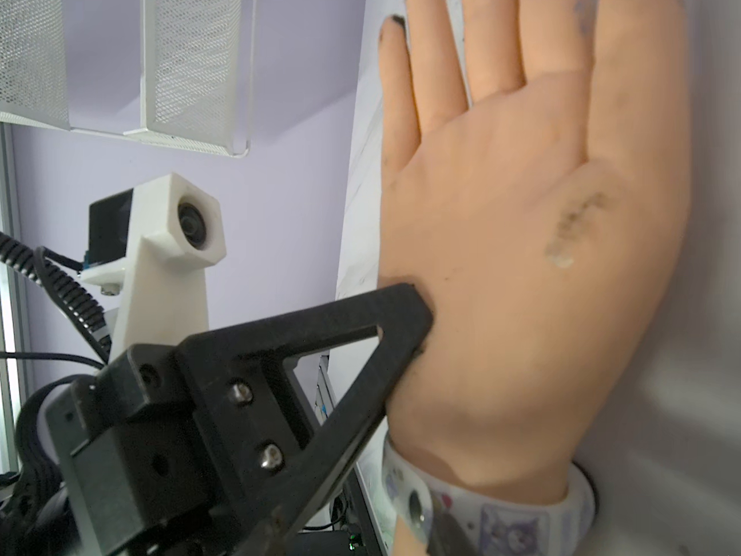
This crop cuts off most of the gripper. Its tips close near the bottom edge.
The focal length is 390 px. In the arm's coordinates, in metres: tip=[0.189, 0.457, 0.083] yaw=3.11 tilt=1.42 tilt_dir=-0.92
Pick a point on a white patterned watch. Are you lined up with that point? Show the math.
White patterned watch: at (524, 539)
Spot straight below the gripper: (584, 535)
Offset right in the picture ~ 0.015 m, ignoring height (the point only appears left of the landing spot because of the viewpoint)
Offset up in the picture ~ 0.000 m
Picture right, in the arm's axes = (cos(yaw), sin(yaw)) = (cos(3.11), sin(3.11)) = (-1.000, 0.032)
Picture up, in the arm's axes = (-sin(yaw), cos(yaw)) = (-0.032, -1.000)
Move = offset right * picture right + offset up * picture up = 0.015 * (-1.000, 0.032) + 0.000 * (-0.032, -1.000) = (-0.015, 0.000) m
Target = tip + move = (0.189, 0.457) + (-0.015, 0.000) = (0.174, 0.457) m
Distance to move = sqrt((-0.015)**2 + 0.000**2) = 0.015 m
Lined up (within 0.02 m)? 0.015 < 0.02, so yes
